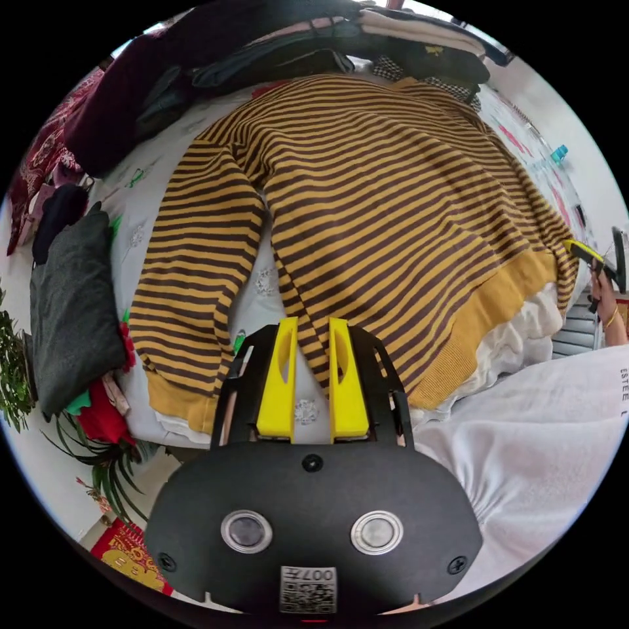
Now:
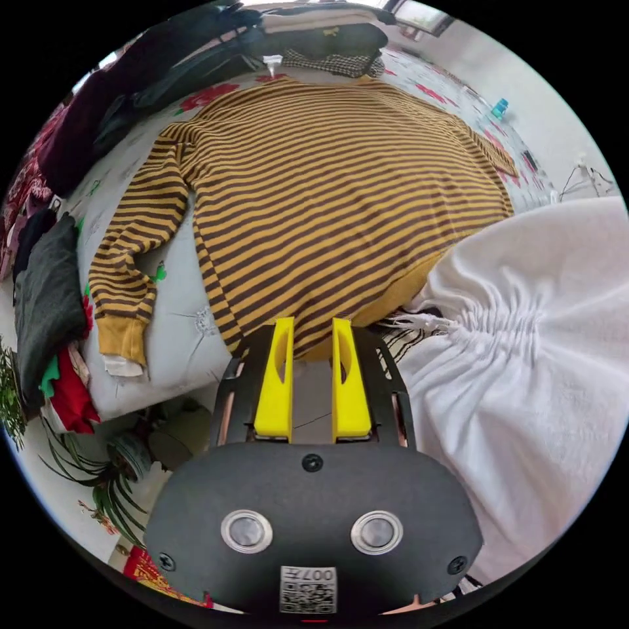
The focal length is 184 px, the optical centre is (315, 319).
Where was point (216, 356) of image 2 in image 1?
hidden
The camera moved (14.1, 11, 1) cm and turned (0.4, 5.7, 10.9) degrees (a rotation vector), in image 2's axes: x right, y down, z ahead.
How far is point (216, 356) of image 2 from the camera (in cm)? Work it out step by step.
In image 1: hidden, so can't triangulate
Depth: about 16.7 cm
